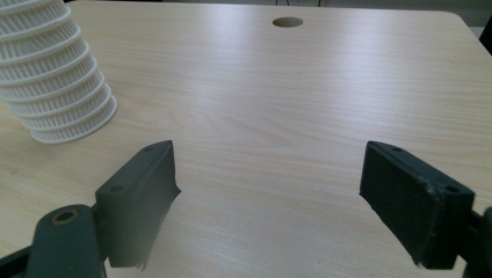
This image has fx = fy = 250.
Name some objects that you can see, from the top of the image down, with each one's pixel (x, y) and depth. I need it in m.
white plastic basket: [69, 13], 0.192 m
white plastic basket: [76, 37], 0.197 m
white plastic basket: [50, 38], 0.180 m
white plastic basket: [41, 65], 0.181 m
white plastic basket: [35, 89], 0.188 m
white plastic basket: [79, 92], 0.209 m
white plastic basket: [69, 115], 0.210 m
white plastic basket: [86, 126], 0.224 m

